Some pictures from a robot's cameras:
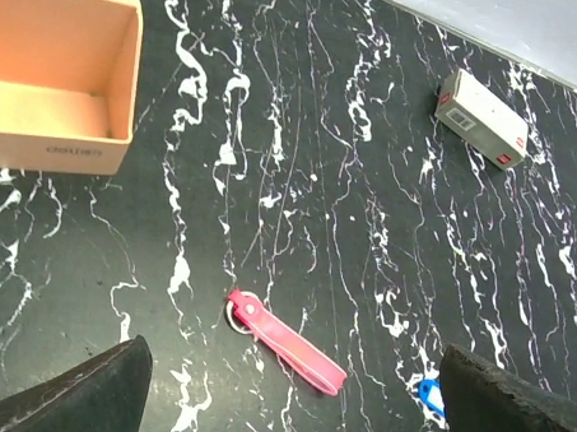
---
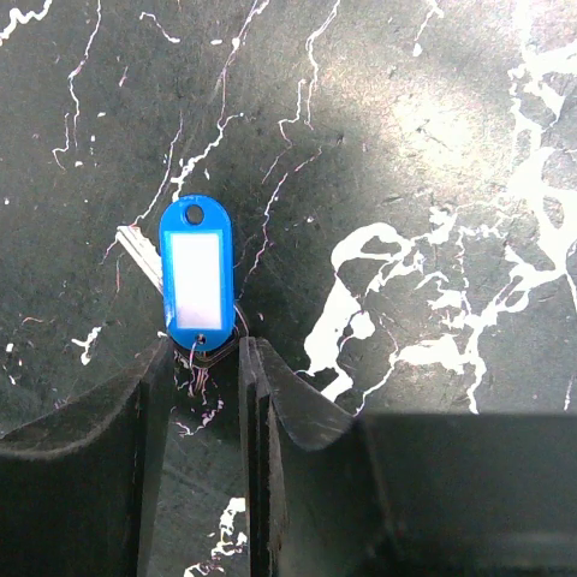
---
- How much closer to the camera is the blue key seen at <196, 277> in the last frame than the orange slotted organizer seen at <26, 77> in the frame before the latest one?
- 7.5 in
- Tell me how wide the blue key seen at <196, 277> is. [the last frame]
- 0.8 in
